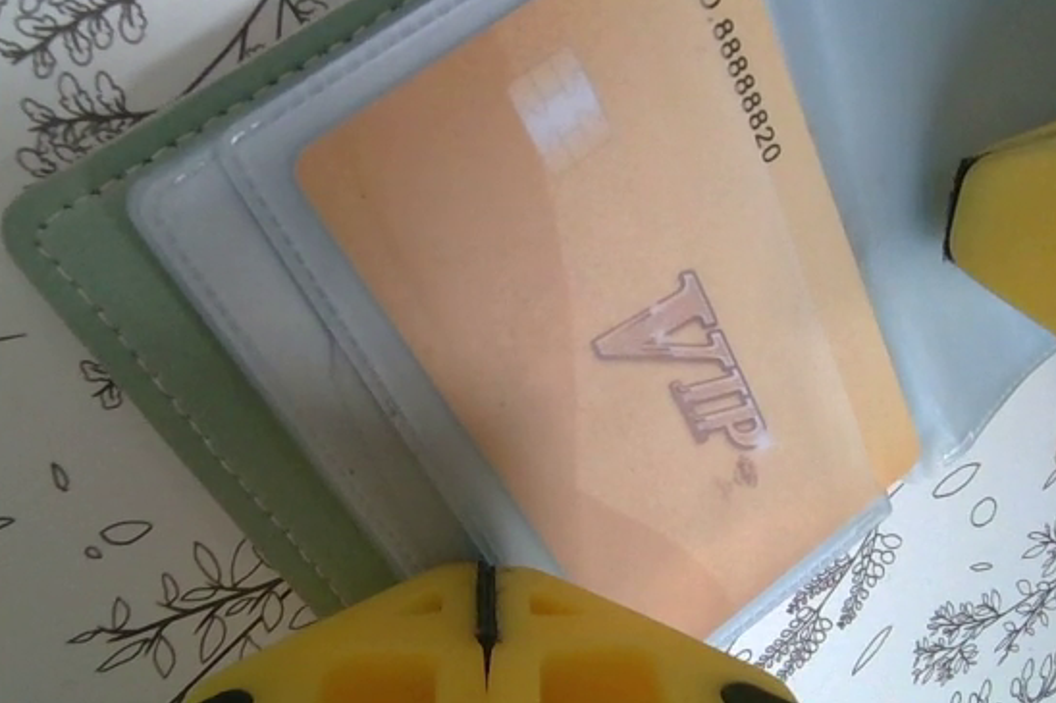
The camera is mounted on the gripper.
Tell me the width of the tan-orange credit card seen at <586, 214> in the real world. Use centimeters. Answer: 5.4 cm.
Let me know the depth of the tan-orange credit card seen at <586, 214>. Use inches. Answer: 3.3 in.
